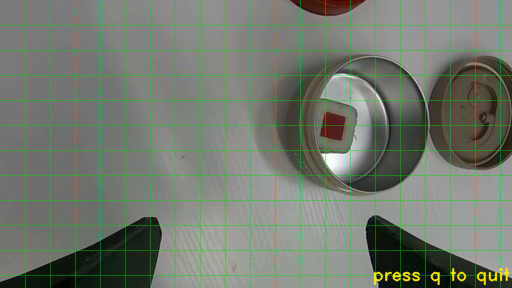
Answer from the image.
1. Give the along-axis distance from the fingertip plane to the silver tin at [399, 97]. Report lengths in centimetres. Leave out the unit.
18.0
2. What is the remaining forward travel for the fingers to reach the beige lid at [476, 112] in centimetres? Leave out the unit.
22.0
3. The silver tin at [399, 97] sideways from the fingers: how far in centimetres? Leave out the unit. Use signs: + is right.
12.3
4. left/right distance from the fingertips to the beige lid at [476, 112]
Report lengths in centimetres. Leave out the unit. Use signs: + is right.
22.9
